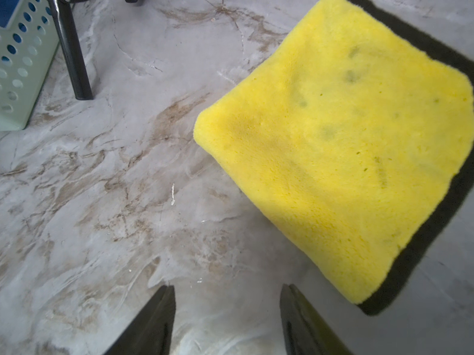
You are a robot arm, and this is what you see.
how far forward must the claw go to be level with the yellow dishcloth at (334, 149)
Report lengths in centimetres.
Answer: 6.6 cm
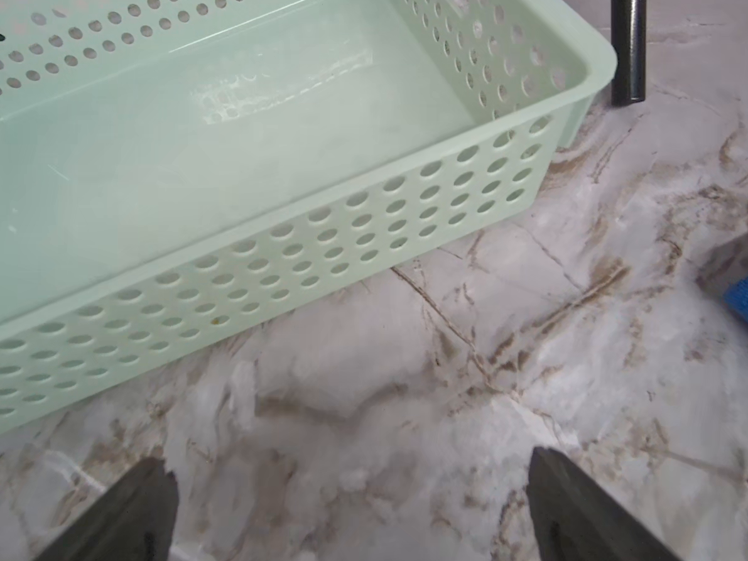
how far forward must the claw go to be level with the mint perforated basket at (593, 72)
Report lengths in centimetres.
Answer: 9.2 cm
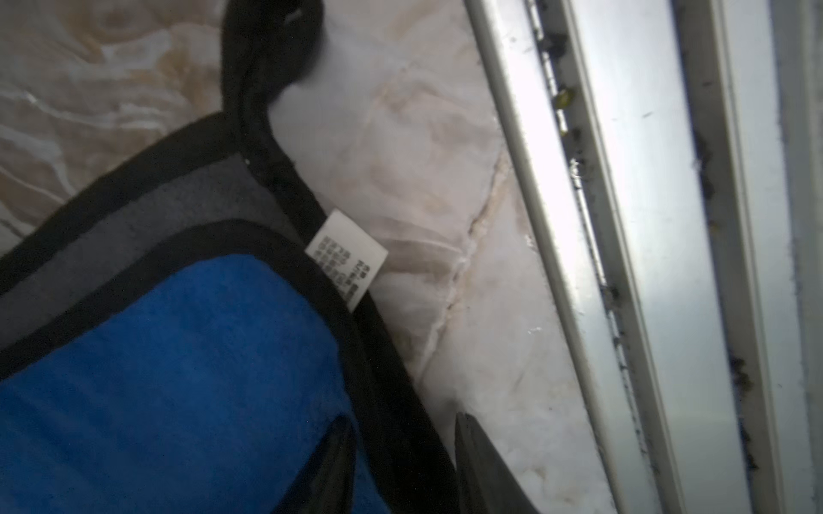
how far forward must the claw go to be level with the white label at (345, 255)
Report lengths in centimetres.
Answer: 1.8 cm
